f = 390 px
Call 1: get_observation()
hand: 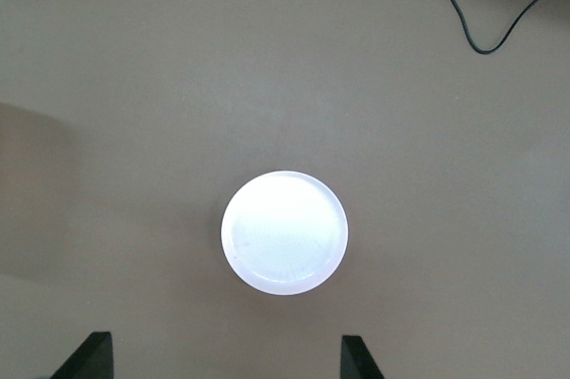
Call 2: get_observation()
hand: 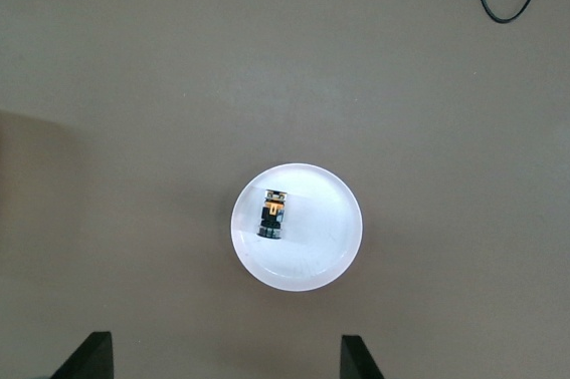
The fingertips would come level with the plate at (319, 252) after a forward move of 0.39 meters.
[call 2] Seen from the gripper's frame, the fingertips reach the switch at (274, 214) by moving 0.04 meters right, 0.00 meters up and 0.38 meters forward.
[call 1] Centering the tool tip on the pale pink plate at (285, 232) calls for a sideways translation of 0.06 meters right.
